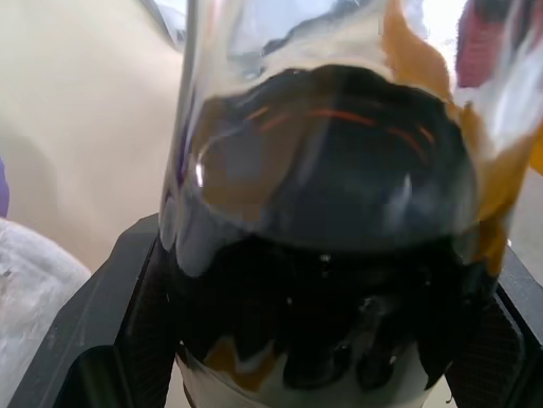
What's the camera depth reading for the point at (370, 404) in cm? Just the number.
6.5
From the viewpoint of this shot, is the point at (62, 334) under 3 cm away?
Nope.
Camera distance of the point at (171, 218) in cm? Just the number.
6.5
